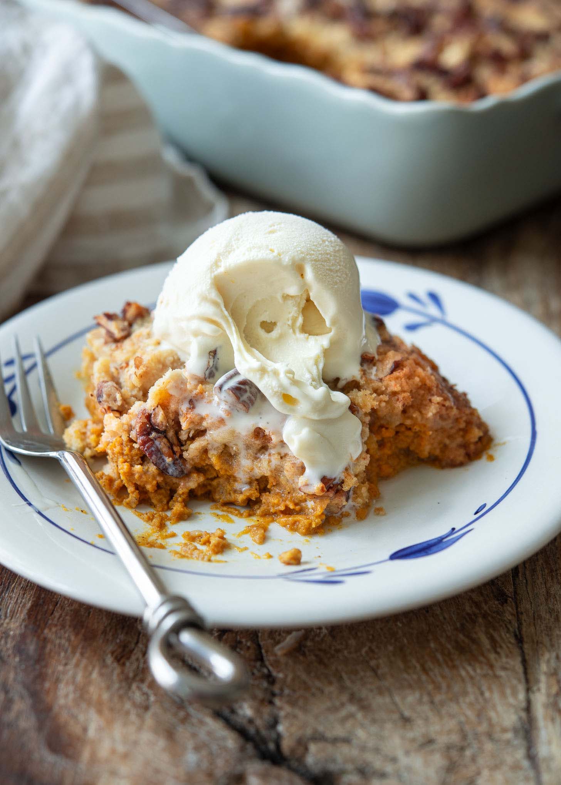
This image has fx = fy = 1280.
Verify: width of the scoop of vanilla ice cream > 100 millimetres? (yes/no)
no
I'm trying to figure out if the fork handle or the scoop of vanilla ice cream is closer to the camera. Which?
fork handle
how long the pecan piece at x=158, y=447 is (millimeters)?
21
